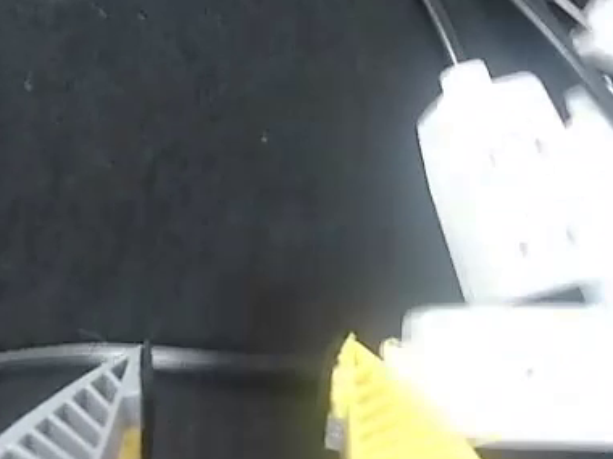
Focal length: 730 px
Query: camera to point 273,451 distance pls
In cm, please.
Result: I'd estimate 17.0 centimetres.
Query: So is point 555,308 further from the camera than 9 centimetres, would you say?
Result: Yes
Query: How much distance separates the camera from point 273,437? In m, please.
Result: Close to 0.170 metres.
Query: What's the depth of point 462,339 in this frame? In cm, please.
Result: I'd say 16.7 centimetres.
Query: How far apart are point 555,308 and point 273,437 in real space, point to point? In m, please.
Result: I get 0.071 metres.
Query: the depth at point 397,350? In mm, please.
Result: About 166 millimetres from the camera.
